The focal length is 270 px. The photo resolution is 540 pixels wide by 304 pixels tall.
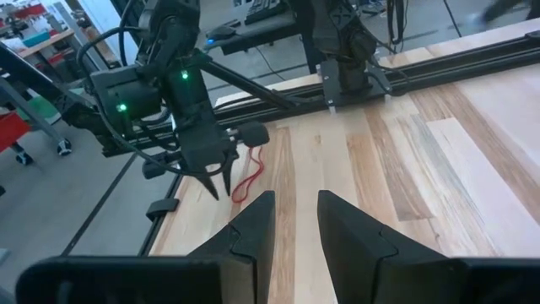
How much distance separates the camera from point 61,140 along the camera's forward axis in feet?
9.918

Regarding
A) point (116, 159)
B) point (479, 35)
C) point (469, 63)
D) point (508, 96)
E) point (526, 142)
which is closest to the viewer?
point (526, 142)

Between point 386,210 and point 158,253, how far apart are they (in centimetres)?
33.7

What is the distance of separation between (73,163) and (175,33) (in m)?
3.105

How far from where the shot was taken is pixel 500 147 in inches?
14.62

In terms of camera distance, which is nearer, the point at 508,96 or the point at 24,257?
the point at 508,96

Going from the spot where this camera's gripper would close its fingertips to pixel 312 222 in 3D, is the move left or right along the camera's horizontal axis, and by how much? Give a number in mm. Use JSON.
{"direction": "right", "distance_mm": 47}

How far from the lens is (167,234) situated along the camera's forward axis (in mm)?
441

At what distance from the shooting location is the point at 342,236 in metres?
0.079

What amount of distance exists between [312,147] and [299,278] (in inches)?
9.35

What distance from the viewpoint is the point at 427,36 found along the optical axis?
2.495 meters

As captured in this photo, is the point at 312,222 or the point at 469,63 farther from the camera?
the point at 469,63

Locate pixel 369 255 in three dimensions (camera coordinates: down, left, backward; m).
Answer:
(0.023, -0.023, -0.063)

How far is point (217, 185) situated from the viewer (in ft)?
1.621

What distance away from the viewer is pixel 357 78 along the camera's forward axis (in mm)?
529

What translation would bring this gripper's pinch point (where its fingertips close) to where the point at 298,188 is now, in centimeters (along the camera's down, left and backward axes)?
(3.6, -3.2, -32.0)

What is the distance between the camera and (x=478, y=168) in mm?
358

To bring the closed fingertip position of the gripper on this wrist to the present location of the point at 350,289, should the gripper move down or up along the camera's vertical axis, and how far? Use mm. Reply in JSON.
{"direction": "down", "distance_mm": 18}

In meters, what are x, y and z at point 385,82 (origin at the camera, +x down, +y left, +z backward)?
(-0.139, -0.222, -0.531)

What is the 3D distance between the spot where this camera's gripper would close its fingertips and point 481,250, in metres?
0.286

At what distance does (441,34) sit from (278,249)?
9.355ft

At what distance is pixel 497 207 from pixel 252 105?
19.04 inches

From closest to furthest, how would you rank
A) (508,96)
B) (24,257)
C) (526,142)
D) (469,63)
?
(526,142) → (508,96) → (469,63) → (24,257)

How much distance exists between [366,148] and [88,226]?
7.061ft

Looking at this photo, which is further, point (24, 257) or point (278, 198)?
point (24, 257)

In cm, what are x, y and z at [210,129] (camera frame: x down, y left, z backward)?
(-3.2, 8.1, -37.0)

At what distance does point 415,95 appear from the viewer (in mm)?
514
